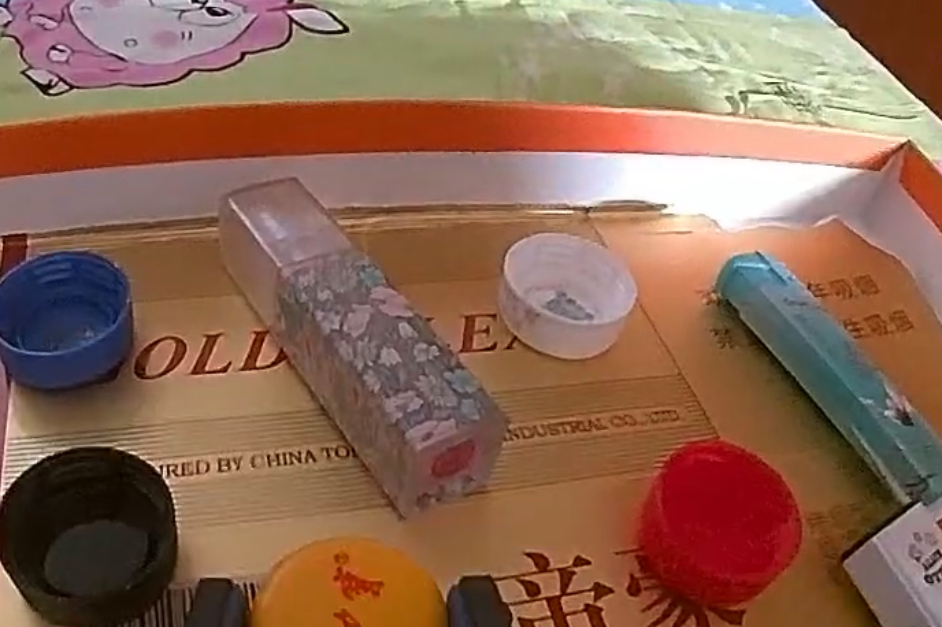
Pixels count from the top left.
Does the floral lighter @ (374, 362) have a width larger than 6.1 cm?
No.
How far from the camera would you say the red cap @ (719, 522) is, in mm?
137 mm.
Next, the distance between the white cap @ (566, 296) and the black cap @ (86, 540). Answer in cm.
11 cm.
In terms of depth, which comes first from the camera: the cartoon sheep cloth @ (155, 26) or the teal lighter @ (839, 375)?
The teal lighter.
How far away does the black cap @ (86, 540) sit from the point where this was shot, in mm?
131 mm.
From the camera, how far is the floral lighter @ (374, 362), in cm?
15 cm.
